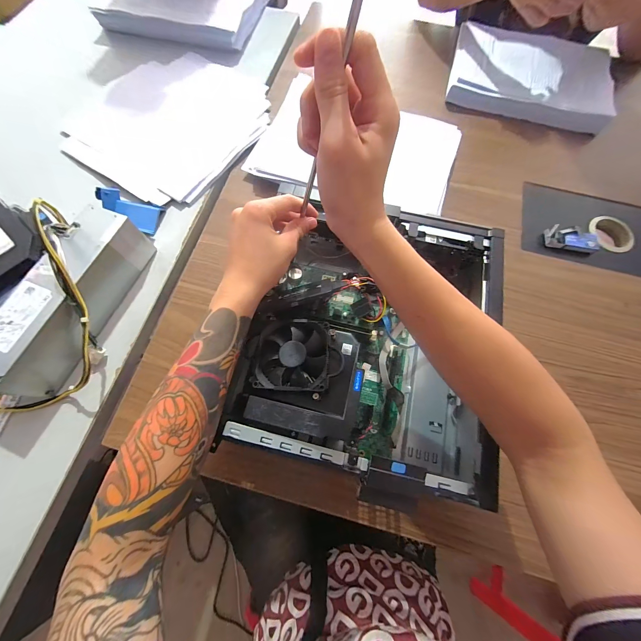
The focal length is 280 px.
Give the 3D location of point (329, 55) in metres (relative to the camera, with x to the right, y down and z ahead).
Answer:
(0.005, -0.162, 0.170)

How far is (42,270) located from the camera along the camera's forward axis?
33.4 centimetres

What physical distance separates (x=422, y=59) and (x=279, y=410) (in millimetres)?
837

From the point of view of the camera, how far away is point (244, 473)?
0.342 metres

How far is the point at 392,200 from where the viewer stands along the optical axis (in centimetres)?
48.4

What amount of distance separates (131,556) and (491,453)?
30.7cm

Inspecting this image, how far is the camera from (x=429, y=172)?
48.3cm

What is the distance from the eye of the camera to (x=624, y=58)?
0.626m

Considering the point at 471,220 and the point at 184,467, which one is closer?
the point at 184,467

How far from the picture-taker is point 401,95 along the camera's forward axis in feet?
2.126

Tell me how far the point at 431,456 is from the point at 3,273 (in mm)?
582

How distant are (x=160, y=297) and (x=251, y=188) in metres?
0.235

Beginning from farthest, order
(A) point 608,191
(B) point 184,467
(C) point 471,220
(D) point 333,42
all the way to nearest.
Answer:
(A) point 608,191, (C) point 471,220, (B) point 184,467, (D) point 333,42

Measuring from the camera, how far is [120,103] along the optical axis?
53.4 cm

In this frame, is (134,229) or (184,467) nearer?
(184,467)

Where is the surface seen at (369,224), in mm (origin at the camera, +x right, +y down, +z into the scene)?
(38, -75, 215)

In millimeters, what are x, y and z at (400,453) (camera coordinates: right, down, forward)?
(98, 163, 342)

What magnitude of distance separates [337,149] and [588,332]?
1.516ft

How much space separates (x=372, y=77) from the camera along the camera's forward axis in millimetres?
180

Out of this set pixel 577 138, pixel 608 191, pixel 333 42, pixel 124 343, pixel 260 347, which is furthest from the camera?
pixel 608 191

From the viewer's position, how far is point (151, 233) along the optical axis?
43.2 centimetres

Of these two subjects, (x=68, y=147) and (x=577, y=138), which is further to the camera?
(x=577, y=138)

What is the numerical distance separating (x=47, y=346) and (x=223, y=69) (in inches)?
23.75
